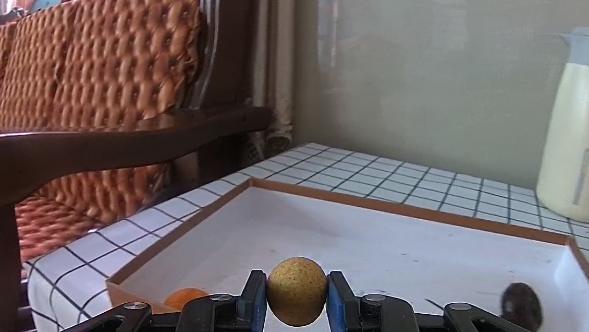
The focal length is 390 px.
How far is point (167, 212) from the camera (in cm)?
42.6
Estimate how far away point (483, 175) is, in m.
0.636
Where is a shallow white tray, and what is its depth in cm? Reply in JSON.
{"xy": [428, 258], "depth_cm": 35.1}
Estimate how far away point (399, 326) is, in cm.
8.6
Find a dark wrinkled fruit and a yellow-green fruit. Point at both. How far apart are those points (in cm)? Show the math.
Dark wrinkled fruit: at (518, 303), depth: about 23.4 cm
Yellow-green fruit: at (295, 288), depth: about 13.6 cm
Difference in the image plane: about 16.3 cm
Depth difference = 23.4 - 13.6 = 9.8 cm
Straight-line distance = sqrt(difference in the image plane^2 + depth difference^2) = sqrt(16.3^2 + 9.8^2) = 19.0 cm
